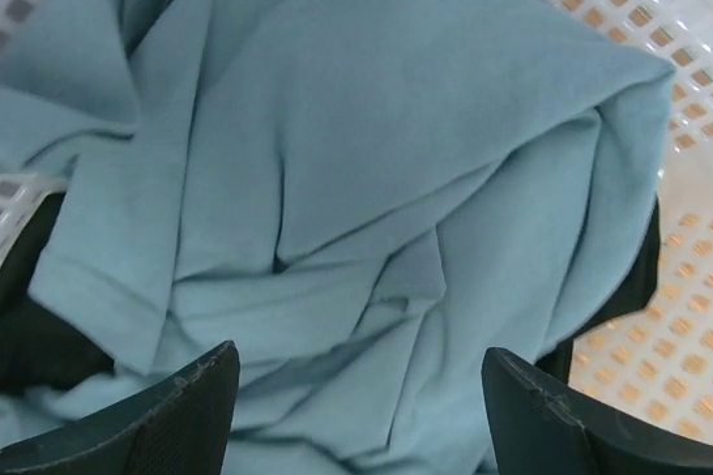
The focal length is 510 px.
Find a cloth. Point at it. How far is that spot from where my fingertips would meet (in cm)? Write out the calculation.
Where the fingertips would meet: at (364, 354), depth ≈ 14.9 cm
Cloth: at (370, 180), depth ≈ 16.6 cm
Ahead = object depth − fingertip depth = 16.6 − 14.9 = 1.7 cm
Right of the fingertips ≈ 0.1 cm
Down from the fingertips ≈ -5.4 cm
Total distance = √(ahead² + right² + down²) = √(1.7² + 0.1² + (-5.4)²) = 5.7 cm
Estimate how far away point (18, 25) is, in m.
0.137
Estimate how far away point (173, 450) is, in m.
0.097
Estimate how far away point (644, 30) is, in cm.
17.8
